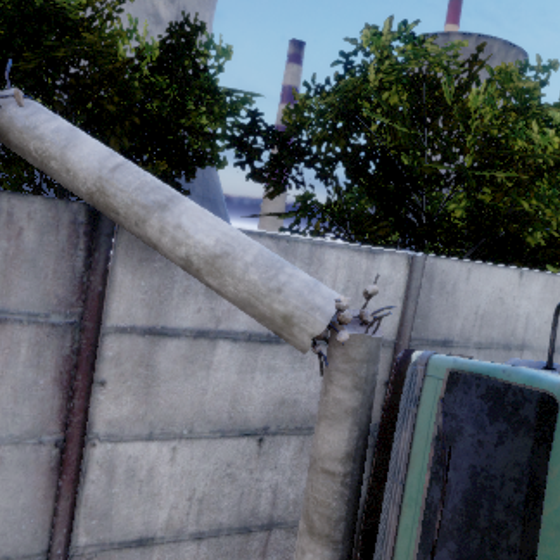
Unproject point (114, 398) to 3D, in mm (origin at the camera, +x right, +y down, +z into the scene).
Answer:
(-1285, 939, 4731)

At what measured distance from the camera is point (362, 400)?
12.8 ft

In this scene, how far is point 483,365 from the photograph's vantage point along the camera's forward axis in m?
2.71

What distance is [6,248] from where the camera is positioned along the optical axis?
14.6 ft

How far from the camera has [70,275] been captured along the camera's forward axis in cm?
462

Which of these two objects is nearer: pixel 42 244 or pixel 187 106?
pixel 42 244

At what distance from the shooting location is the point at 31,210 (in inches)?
176

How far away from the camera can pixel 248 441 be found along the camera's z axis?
5.22m

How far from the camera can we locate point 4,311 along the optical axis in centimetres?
450

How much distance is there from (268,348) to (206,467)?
1176 millimetres

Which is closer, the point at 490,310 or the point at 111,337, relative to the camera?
the point at 111,337

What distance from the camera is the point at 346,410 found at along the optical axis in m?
3.90

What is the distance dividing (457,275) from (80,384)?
375cm

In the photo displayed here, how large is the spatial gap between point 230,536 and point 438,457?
120 inches

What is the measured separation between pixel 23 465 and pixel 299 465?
2339mm

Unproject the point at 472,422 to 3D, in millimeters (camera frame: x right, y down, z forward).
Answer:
(1041, 758, 2879)

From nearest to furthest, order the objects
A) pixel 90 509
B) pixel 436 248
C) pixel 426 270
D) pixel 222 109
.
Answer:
pixel 90 509
pixel 426 270
pixel 436 248
pixel 222 109

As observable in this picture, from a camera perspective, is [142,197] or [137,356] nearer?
[142,197]

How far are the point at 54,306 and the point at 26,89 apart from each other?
4.97 m

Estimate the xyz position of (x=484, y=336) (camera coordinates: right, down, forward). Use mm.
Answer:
(2352, 634, 6070)

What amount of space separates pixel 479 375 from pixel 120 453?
326 cm

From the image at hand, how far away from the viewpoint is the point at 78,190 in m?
4.16

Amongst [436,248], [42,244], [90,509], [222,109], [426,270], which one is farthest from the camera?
[222,109]
